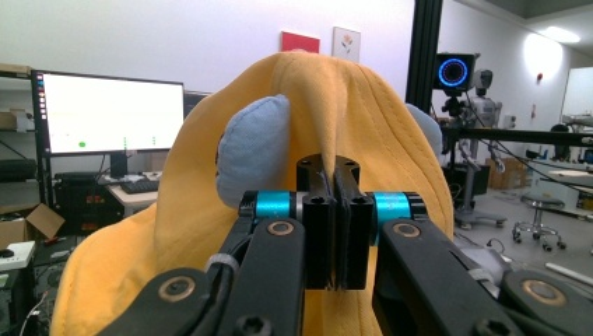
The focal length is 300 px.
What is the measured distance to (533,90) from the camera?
5.628 m

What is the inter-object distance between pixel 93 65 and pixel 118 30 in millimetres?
366

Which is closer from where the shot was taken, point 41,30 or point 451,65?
point 451,65

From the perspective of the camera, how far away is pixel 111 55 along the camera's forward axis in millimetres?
2567

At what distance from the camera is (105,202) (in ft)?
7.611

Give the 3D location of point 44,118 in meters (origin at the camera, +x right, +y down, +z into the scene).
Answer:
(-1.062, -0.208, 1.265)

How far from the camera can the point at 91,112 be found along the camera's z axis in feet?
4.501

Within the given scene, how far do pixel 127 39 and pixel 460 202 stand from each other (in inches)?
149.16

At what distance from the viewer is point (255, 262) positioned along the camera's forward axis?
2.41 inches

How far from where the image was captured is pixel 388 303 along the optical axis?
0.073 meters

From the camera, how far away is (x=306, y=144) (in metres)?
0.131

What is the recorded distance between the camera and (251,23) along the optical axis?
308.3cm

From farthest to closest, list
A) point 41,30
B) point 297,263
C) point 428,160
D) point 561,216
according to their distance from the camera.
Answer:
point 561,216 > point 41,30 > point 428,160 > point 297,263

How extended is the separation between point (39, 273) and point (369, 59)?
3.723 meters

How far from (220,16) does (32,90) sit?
208.0cm

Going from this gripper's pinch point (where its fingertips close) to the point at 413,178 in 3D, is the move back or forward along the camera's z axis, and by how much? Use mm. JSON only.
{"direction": "forward", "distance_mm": 27}

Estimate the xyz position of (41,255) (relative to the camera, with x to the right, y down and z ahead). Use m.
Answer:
(-1.138, 0.390, 1.342)

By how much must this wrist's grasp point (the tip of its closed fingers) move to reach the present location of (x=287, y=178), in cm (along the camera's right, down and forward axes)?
(-1.4, -0.3, 2.6)

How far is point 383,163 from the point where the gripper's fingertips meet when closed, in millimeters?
44

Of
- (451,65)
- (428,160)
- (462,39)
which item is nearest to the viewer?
(428,160)

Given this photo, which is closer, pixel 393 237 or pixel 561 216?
pixel 393 237

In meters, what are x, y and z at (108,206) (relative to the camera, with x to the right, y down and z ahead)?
(-1.453, 0.298, 2.328)

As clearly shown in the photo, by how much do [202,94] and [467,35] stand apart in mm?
4585

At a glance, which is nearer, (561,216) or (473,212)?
(473,212)

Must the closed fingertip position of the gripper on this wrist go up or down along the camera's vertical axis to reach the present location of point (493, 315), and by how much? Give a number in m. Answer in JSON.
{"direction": "down", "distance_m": 0.016}

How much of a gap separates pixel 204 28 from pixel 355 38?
1.815 m

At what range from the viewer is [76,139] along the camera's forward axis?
4.422 feet
